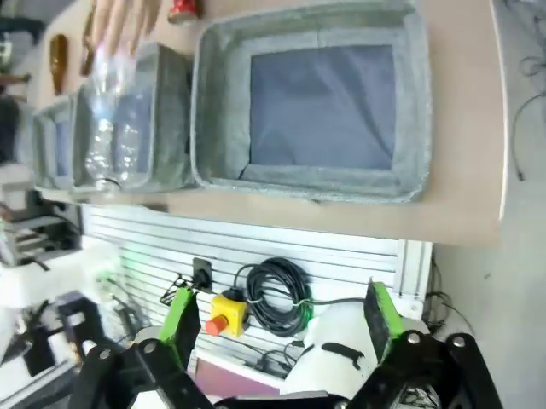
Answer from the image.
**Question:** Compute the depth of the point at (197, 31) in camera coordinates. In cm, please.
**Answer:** About 45.8cm from the camera.

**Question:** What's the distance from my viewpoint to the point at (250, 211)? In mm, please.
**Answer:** It's roughly 463mm from the lens.

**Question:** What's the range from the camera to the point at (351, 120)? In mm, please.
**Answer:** The depth is 369mm.

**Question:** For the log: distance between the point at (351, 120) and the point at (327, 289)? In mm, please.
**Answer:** My estimate is 327mm.

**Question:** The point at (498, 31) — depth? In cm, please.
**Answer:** Its depth is about 26.5cm.

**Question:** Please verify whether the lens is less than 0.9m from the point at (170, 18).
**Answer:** yes

